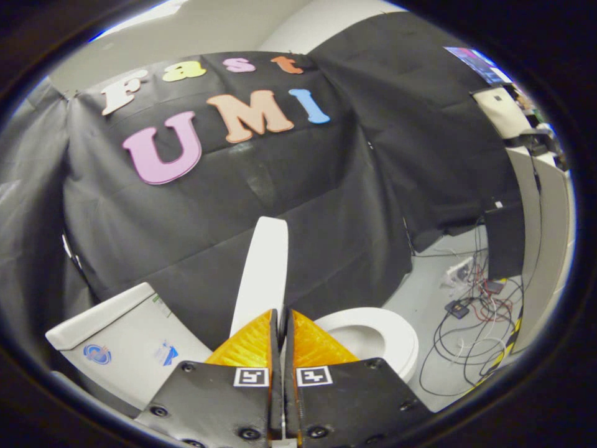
Between pixel (291, 294) and the tank located at (129, 342), how far is it? [centimeters] Roughly is fine. Format: JSON
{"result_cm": 61}
Tell me the distance between the pale floor located at (427, 298) and the booth wall located at (265, 186). [centimeters] Roughly is fine. Format: JSON
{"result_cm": 92}
I'm trying to figure out if the tank located at (129, 342) or the booth wall located at (265, 186) is closer to the camera. Which? Format: JSON
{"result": "tank"}
I want to know how far pixel (215, 168) is from pixel (377, 240). [centimeters] Roughly is fine. Format: JSON
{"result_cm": 84}
How far away does pixel (122, 252) sit from the point where this was shot? [centimeters] Roughly is fine. Format: JSON
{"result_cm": 48}
Of pixel (317, 283) and pixel (197, 137), which one is farther from the camera? Format: JSON
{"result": "pixel (317, 283)"}
Is the separation between the pale floor located at (427, 298) and the camera under 200 cm? Format: JSON
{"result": true}
Tell me the distance from the viewpoint to pixel (377, 240). [centimeters] Roughly is fine. Format: JSON
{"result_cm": 99}
